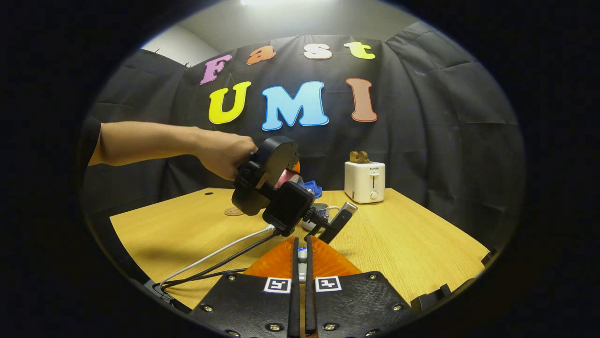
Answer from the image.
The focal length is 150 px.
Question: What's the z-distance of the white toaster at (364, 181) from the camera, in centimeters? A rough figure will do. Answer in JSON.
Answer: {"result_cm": 50}

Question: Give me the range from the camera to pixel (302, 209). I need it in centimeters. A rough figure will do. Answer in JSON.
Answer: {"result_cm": 18}

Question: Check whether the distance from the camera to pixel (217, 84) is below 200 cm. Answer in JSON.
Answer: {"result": true}

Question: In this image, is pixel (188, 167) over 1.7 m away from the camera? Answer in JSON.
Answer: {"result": false}

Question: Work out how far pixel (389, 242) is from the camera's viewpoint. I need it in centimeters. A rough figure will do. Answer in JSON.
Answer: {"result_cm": 24}

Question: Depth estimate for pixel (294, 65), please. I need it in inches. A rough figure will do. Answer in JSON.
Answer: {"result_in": 28}

